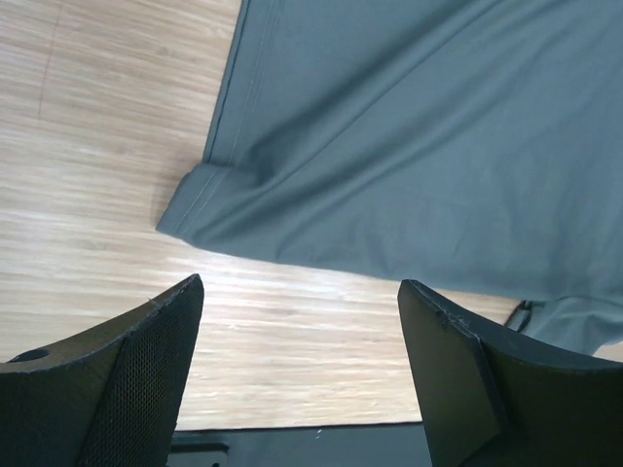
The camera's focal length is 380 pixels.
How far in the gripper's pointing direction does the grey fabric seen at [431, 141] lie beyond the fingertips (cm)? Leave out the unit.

18.4

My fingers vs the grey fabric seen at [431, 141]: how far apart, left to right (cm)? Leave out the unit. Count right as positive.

10.6

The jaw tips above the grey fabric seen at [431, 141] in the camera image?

no

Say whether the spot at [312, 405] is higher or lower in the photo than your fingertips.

lower

